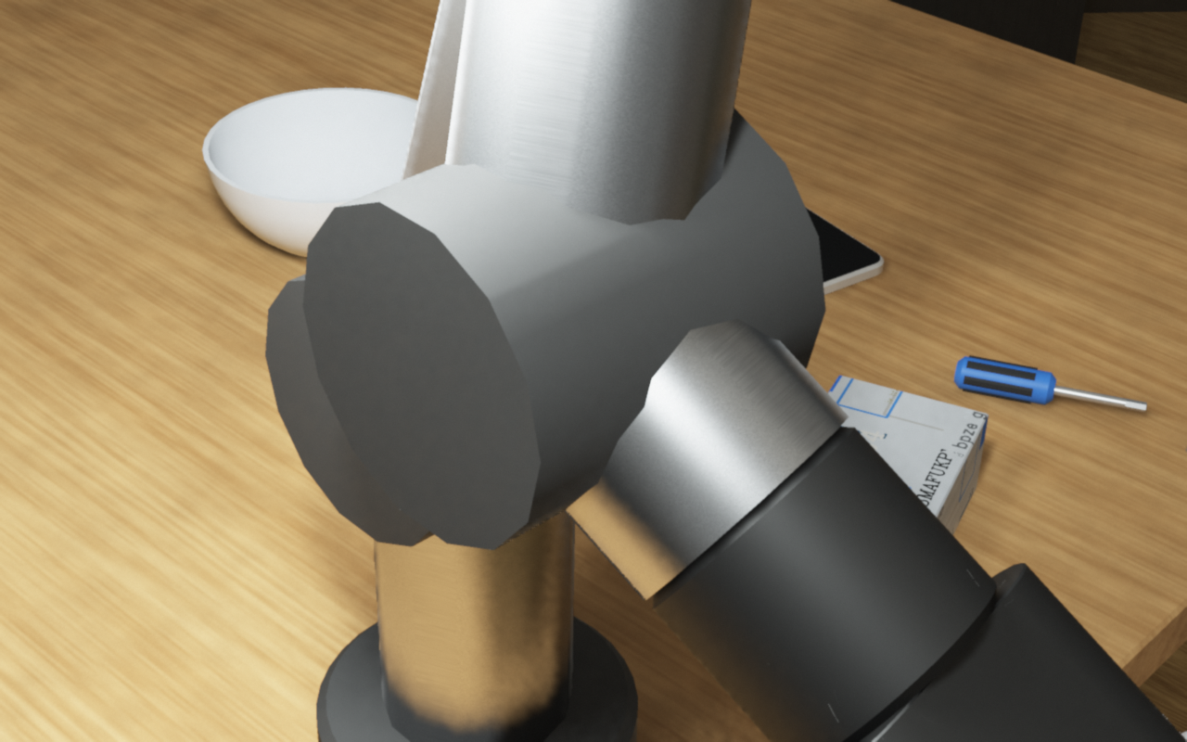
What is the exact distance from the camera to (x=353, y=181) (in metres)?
1.097

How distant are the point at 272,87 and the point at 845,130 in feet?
1.209

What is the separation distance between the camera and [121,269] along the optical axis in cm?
103.0

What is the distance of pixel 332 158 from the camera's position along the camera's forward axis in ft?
3.608

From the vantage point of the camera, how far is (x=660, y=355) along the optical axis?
45.5 centimetres

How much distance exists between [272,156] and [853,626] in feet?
2.317

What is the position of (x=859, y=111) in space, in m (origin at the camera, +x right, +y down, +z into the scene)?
(0.170, -0.166, 1.210)

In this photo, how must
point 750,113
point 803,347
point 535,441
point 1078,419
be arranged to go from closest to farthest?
point 535,441 → point 803,347 → point 1078,419 → point 750,113

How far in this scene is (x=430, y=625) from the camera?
65.1 centimetres

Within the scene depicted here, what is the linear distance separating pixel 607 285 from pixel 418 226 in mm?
46

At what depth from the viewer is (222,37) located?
4.218ft

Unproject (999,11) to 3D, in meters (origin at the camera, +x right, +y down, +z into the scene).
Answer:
(0.582, -0.516, 2.715)

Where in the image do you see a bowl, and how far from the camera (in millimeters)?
[306, 158], 1096 millimeters

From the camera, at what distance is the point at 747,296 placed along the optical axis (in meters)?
0.472

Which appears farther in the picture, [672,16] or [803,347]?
[803,347]

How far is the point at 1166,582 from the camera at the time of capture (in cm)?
82.8

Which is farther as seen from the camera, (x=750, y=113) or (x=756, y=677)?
(x=750, y=113)

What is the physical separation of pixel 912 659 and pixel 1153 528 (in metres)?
0.447
